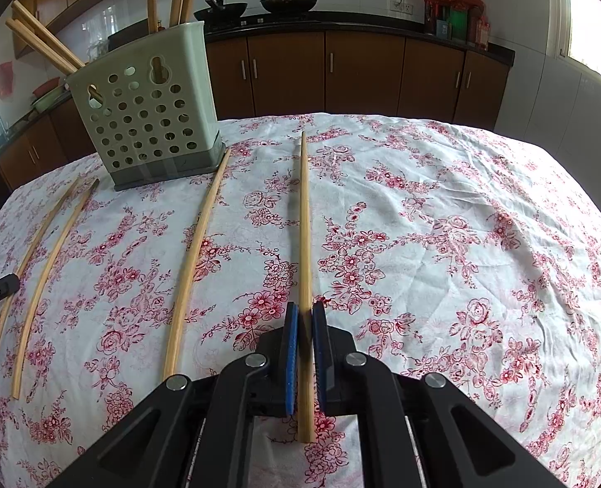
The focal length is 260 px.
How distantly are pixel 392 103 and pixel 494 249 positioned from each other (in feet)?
4.470

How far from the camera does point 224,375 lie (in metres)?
0.070

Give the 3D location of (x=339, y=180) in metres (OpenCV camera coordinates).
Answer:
(0.033, -0.054, 0.211)

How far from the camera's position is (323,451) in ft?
0.276

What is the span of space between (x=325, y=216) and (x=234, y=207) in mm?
70

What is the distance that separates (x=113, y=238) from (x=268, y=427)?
0.188m

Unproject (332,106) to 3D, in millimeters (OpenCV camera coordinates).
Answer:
(172, -743, 1236)

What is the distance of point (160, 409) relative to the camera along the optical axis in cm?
5.3

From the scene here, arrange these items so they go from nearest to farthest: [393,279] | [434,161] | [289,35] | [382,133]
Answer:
[393,279], [434,161], [382,133], [289,35]

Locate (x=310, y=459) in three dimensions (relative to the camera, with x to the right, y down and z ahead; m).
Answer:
(0.004, 0.093, 0.082)

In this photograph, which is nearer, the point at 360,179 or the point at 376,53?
the point at 360,179

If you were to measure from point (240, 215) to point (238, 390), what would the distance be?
13.9 cm

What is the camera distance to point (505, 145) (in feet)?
0.969

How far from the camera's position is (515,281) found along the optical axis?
131mm

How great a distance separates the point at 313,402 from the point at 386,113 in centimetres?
148.5

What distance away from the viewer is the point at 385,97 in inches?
46.41

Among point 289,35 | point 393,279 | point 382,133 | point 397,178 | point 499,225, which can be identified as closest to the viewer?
point 393,279

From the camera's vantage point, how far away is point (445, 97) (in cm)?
112.8

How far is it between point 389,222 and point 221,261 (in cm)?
11.8

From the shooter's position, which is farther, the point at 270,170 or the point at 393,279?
the point at 270,170

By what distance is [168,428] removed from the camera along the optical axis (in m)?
0.047

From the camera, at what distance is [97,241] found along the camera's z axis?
174 mm

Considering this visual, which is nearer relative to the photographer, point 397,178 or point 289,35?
point 397,178
